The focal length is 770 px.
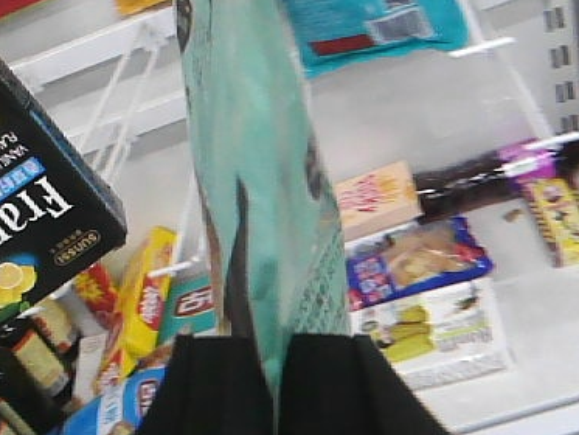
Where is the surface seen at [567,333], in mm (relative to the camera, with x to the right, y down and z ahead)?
(253, 105, 704)

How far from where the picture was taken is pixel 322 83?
0.85 meters

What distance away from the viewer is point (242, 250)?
0.377ft

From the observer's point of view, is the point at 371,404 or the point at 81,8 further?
the point at 81,8

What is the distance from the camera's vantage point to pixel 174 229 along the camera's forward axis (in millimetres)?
978

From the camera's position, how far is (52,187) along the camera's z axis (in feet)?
1.00

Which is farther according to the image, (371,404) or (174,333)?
(174,333)

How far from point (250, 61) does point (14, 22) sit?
744 mm

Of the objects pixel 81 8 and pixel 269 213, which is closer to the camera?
pixel 269 213

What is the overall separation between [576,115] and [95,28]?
1.837 ft

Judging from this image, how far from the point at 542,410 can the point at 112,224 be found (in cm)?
47.3

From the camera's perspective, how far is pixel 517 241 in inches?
32.00

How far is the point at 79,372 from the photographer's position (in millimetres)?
943

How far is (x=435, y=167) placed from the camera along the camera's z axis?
92.7cm

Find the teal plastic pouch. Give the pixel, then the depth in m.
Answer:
[247,135], 0.122 m

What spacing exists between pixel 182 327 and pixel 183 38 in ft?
2.39

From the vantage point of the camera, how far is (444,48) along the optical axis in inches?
26.18

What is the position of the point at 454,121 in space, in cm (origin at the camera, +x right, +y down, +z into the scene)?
(19.6, -11.3, 90.1)
